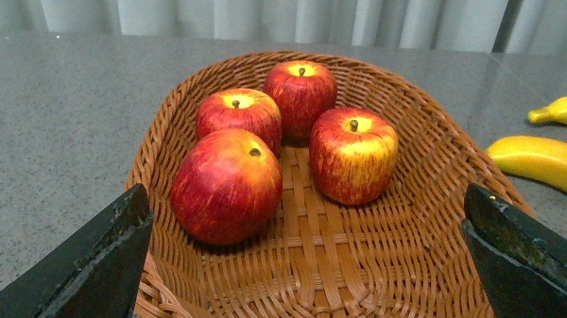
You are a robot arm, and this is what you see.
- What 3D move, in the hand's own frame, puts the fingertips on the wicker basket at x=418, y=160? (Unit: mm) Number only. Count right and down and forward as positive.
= 119, 126, 175
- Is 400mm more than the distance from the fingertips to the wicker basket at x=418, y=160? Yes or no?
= Yes
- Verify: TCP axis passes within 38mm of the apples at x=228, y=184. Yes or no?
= No
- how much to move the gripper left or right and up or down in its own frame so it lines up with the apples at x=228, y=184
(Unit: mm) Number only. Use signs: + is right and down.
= -31, 79
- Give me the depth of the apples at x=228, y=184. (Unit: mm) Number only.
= 221
